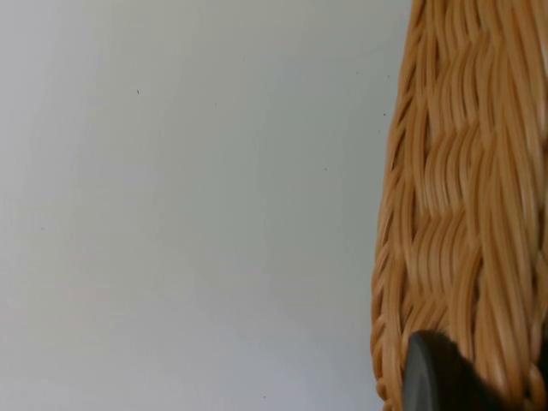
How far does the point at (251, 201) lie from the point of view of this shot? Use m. Around 0.258 meters.
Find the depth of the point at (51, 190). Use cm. About 22.5 centimeters.
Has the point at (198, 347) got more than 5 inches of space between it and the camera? yes
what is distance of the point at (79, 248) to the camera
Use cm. It's about 22.9 centimeters away.
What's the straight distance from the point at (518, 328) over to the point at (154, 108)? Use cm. Around 19.2 centimeters.
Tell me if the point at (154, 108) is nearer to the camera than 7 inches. no
